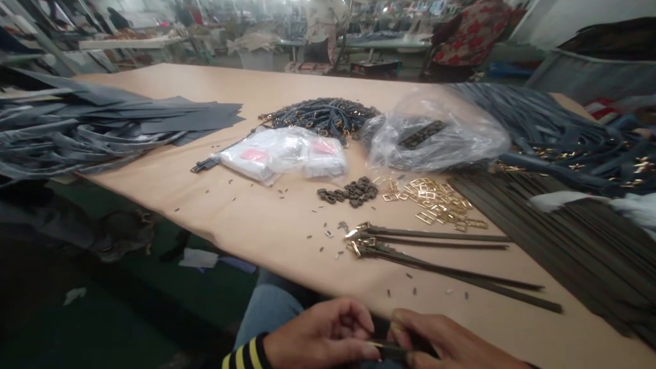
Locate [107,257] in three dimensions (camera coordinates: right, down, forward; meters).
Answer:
(-1.141, 0.505, 0.936)

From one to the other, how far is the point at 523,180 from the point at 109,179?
0.944 m

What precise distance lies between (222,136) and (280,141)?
0.278 m

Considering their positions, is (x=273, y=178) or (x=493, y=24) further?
(x=493, y=24)

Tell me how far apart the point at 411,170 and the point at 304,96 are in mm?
1516

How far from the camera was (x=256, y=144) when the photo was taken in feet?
1.656

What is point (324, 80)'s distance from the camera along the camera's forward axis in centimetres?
153.3

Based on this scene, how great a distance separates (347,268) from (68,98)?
91.0 centimetres

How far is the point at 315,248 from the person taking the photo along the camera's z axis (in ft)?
1.180

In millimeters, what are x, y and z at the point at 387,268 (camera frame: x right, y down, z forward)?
(86, 167, 346)

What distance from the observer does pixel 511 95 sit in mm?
862

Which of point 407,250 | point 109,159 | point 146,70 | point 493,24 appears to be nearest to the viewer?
point 407,250

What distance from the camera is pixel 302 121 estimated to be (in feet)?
1.907

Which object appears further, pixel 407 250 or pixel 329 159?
pixel 329 159

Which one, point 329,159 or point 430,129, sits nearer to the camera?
point 329,159

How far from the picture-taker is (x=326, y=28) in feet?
6.777

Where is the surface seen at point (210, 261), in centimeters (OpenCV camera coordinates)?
(-58.0, 50.0, 97.2)

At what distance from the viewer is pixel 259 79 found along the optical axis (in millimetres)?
1620

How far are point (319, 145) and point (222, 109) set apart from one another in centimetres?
54.3

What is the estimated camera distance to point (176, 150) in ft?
1.779

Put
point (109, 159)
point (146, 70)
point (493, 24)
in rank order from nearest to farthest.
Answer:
point (109, 159), point (146, 70), point (493, 24)

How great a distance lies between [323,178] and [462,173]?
32.0cm

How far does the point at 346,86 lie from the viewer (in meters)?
1.526
